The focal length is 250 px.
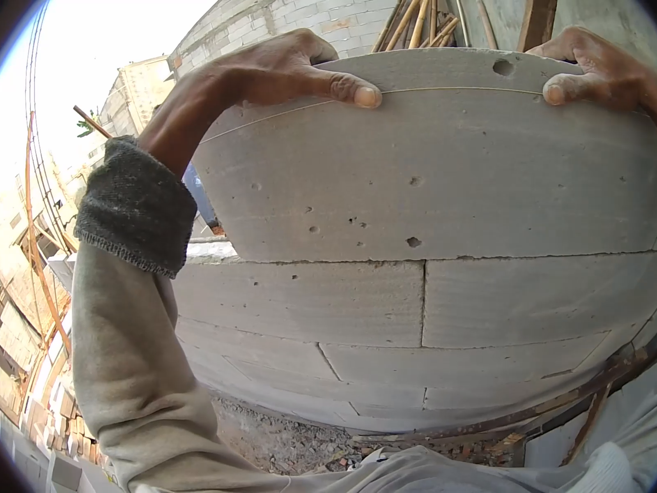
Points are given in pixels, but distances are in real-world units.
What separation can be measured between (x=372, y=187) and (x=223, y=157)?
0.499 ft

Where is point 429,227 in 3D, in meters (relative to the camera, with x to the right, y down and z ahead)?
(0.094, -0.018, 0.223)

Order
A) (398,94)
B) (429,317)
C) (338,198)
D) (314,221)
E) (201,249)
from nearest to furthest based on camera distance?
1. (398,94)
2. (338,198)
3. (314,221)
4. (429,317)
5. (201,249)

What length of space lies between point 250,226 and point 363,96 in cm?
19.1

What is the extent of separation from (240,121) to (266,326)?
14.34 inches

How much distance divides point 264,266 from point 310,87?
237 mm

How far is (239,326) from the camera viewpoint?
494 mm

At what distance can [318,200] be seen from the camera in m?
0.24

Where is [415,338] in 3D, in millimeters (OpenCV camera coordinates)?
(135, 144, 359)

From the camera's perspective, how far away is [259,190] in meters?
0.25

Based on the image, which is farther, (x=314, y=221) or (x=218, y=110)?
(x=314, y=221)

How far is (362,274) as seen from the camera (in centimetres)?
29.1

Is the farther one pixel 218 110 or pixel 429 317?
pixel 429 317

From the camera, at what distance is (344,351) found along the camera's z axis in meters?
0.44

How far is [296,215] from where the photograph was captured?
255 mm

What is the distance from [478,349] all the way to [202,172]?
472 millimetres

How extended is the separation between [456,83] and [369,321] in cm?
31.5

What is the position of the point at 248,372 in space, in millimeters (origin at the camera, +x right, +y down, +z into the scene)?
(-277, 422, 749)

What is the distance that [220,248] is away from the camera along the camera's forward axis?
0.40 m

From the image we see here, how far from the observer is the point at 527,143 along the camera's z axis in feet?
0.47

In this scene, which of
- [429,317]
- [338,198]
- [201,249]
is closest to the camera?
[338,198]

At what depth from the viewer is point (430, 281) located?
0.895 feet

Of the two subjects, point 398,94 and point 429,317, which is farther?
point 429,317
